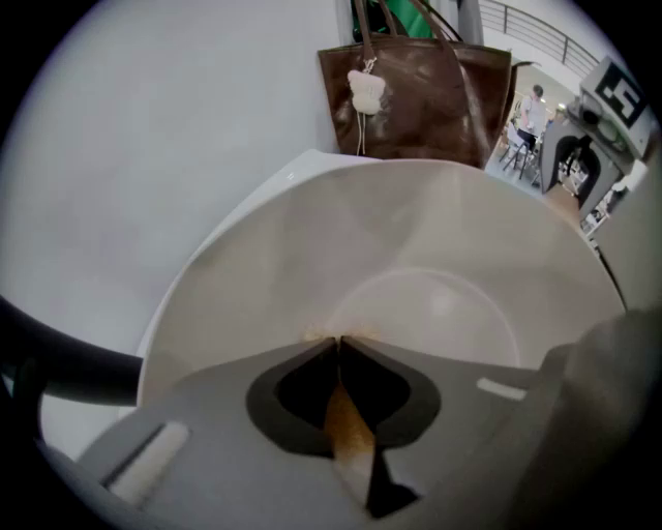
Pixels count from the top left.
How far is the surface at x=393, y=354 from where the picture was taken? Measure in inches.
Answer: Around 2.9 inches.
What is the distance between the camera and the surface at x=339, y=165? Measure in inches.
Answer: Around 7.9 inches.
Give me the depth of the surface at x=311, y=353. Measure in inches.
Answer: Around 3.3 inches.
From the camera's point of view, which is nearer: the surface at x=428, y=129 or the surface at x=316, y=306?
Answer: The surface at x=316, y=306.
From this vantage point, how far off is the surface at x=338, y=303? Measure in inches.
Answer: Around 5.5 inches.
